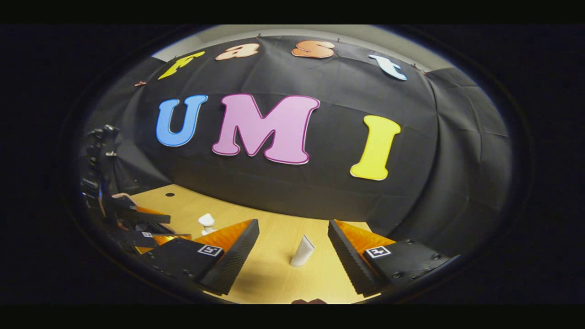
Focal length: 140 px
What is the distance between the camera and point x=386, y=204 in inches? Approx. 20.9 in.
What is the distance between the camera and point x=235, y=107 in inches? Approx. 16.8 in.
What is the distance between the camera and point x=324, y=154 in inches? Approx. 18.9 in.
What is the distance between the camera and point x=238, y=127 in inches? Approx. 17.9 in.
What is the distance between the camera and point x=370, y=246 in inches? Approx. 3.1 in.
